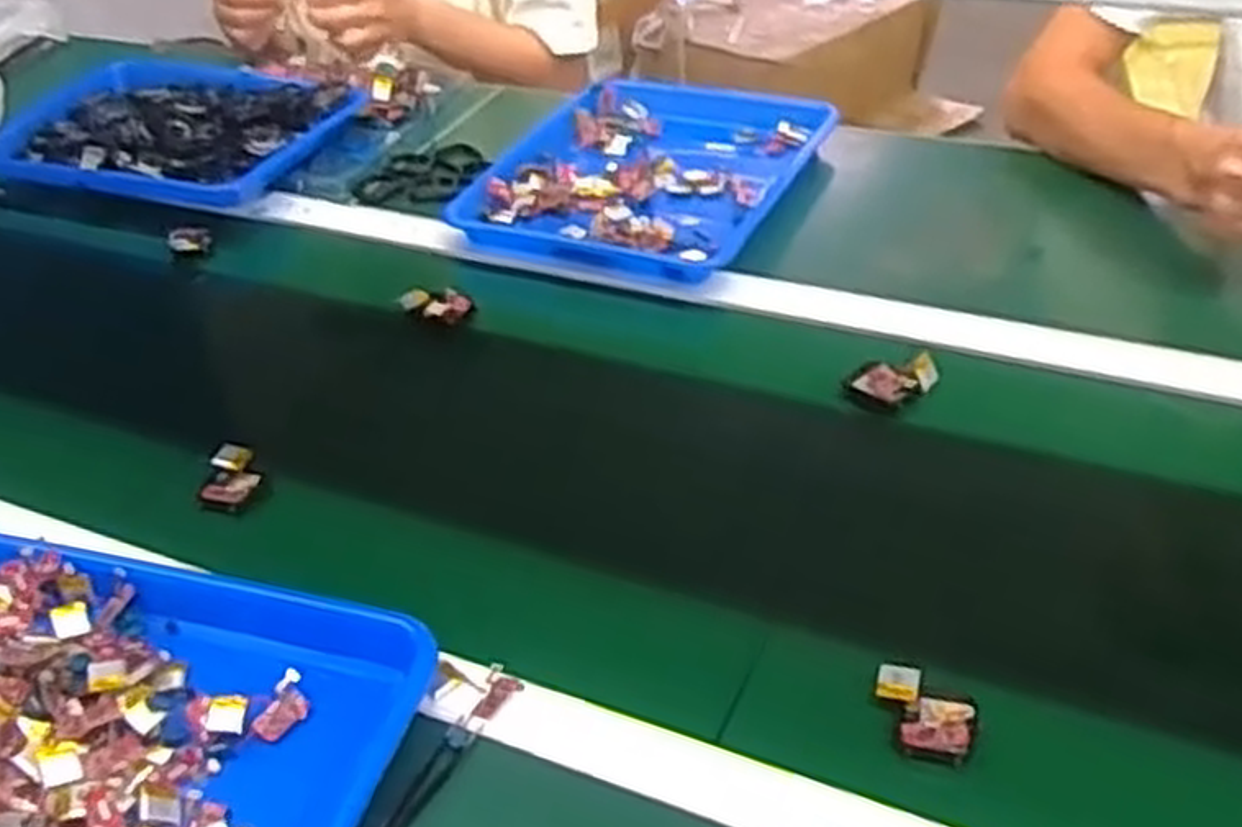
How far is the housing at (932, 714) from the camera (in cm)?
60.0
